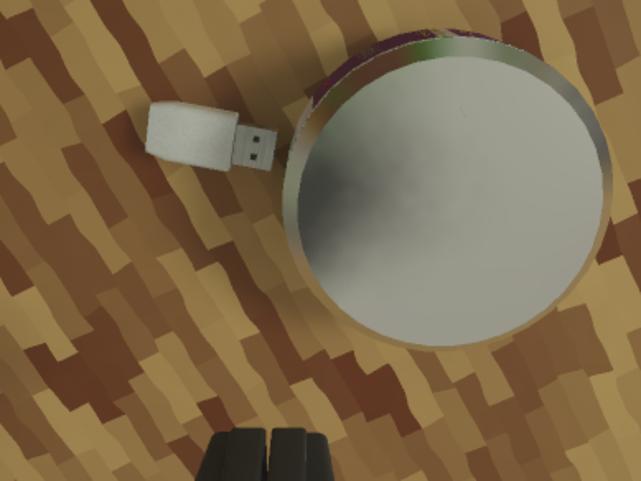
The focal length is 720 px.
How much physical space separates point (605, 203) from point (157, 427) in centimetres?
16.1

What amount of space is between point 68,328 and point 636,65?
0.191 meters

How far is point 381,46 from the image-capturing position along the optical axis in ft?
0.611

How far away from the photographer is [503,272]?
0.190 m

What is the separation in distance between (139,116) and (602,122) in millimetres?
135

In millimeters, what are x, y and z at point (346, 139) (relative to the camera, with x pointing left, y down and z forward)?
(-6, -25, 177)

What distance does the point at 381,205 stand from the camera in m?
0.183

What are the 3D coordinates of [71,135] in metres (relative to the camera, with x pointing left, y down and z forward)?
(0.074, -0.031, 0.213)

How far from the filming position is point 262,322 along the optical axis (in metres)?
0.234

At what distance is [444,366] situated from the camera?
0.786ft

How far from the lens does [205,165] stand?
0.683 feet

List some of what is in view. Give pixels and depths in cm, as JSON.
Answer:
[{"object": "plug", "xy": [208, 137], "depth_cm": 20.5}, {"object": "can", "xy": [445, 190], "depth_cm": 18.2}]

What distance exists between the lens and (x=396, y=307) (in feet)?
0.634

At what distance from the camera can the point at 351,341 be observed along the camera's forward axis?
0.776 ft
